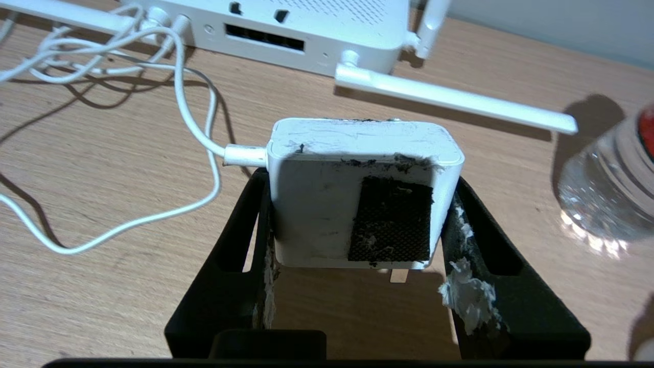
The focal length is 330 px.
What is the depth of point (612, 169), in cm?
17.5
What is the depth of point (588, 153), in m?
0.19
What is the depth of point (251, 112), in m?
0.21
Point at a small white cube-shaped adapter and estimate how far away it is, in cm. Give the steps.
Location: (364, 173)
Endpoints: (271, 191), (452, 195)
Apparent size = √((452 - 271)² + (195 - 191)²) = 181 px
Actual size ≈ 5.9 cm
Distance from the camera = focal length × actual size / apparent size = 330 × 5.9 / 181 = 10.8 cm
